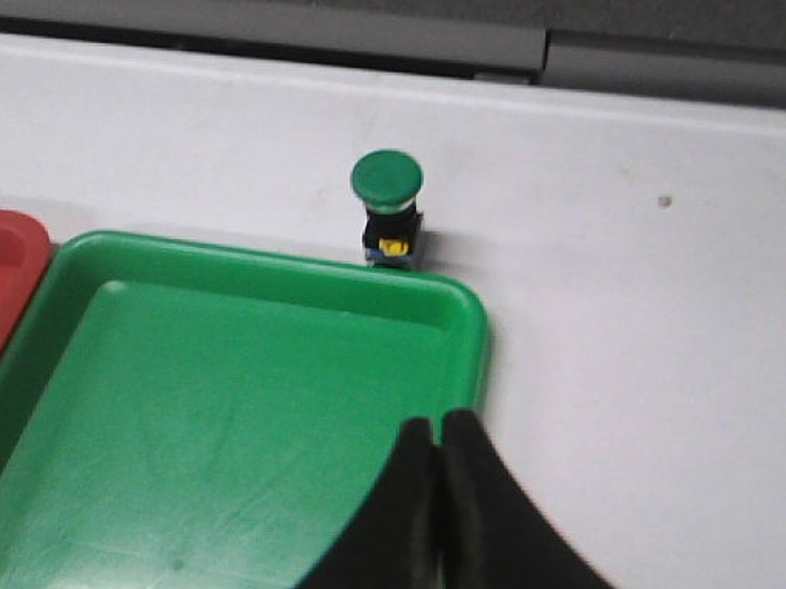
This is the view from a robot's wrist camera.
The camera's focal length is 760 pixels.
### Which way across the photo must the green button be dragged so that it reaches the green tray at <207, 398>? Answer right or left.
left

### Which way in the image, up or down, should the robot move the green tray at <207, 398> to put it at the green button?
up

### Does a forward move of 100 millimeters leave the gripper's fingertips short of the green button? Reply YES or NO.
YES

